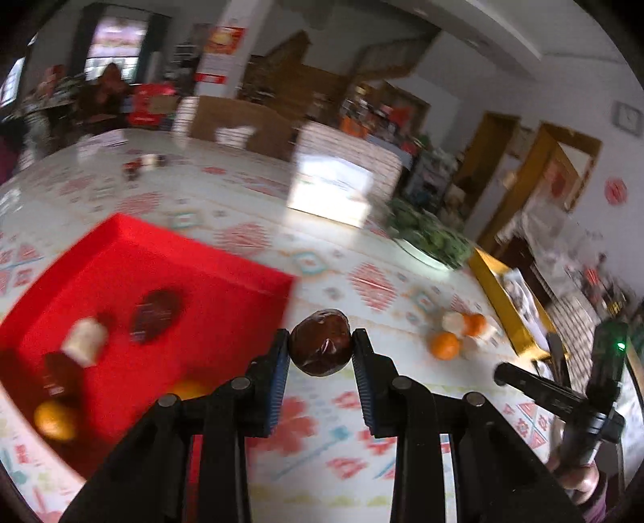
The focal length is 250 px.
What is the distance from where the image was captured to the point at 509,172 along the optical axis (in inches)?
81.68

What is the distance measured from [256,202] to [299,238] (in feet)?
0.37

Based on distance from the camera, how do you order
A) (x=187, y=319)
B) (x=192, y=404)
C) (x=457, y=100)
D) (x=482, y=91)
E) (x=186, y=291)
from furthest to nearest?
(x=457, y=100), (x=482, y=91), (x=186, y=291), (x=187, y=319), (x=192, y=404)

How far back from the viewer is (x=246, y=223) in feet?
1.12

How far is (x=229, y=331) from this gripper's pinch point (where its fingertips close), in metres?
0.11

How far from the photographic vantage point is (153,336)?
157 mm

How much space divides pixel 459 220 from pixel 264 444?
3531 mm

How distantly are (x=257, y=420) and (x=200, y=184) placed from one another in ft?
1.42

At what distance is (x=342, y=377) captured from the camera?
208 mm

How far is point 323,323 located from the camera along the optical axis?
110mm

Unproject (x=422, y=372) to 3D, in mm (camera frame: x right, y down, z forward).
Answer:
(112, 111, 241)

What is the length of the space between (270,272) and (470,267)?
52.2 centimetres

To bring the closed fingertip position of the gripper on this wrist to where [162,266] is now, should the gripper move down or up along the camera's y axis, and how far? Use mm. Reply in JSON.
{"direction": "up", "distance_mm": 39}

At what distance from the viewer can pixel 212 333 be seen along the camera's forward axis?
0.626ft

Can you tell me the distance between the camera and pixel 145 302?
0.513ft

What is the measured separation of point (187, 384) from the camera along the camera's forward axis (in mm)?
127

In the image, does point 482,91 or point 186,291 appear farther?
point 482,91

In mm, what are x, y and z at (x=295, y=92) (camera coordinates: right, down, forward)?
(-386, -2707, 3022)

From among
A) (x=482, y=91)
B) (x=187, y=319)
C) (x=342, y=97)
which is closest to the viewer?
(x=187, y=319)

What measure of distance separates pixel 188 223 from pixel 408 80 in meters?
4.95

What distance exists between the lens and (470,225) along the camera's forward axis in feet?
9.14

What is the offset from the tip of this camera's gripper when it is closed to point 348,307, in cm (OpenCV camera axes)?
(3.2, 0.7, 15.2)

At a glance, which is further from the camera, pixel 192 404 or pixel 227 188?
pixel 227 188

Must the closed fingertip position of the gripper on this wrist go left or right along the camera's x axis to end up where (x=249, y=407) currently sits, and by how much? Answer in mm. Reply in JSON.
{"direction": "left", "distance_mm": 23}

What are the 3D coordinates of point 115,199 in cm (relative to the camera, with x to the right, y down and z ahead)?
(-32.0, -11.1, 27.3)

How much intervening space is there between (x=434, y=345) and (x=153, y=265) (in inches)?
12.68
